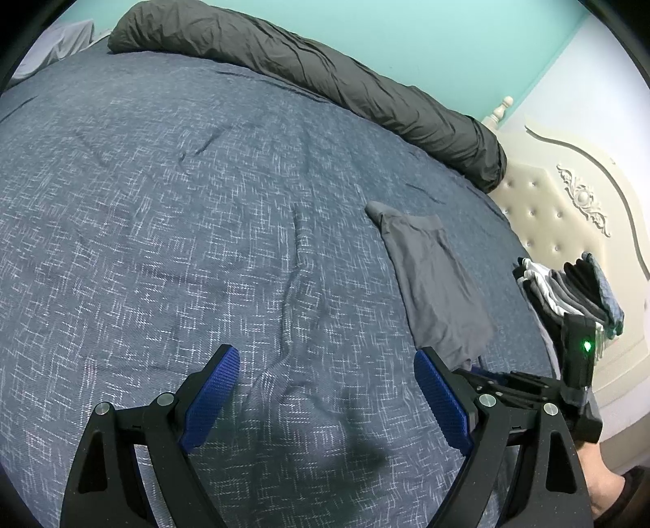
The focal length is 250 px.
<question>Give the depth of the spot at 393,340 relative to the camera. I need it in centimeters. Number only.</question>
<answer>21</answer>
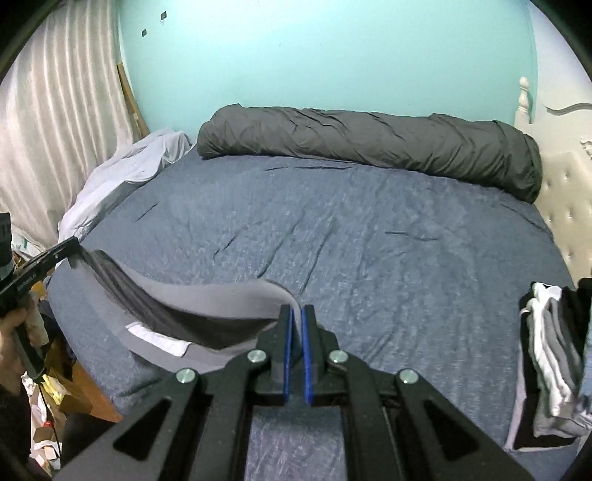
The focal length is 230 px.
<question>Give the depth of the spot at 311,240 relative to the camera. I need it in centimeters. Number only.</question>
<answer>59</answer>
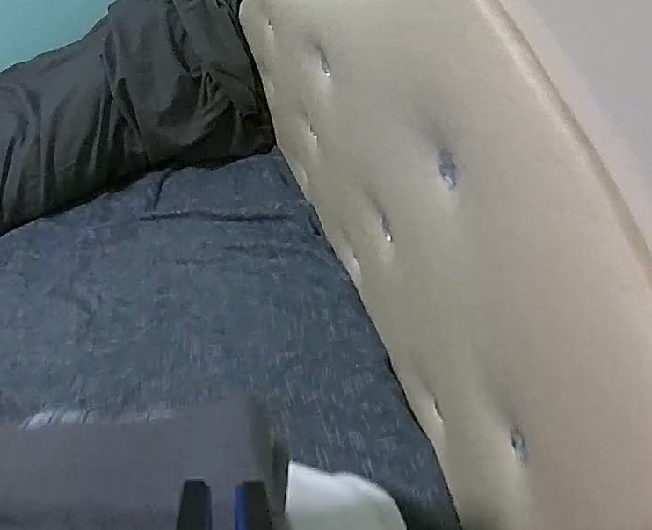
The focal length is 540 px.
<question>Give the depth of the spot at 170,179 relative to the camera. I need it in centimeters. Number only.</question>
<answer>77</answer>
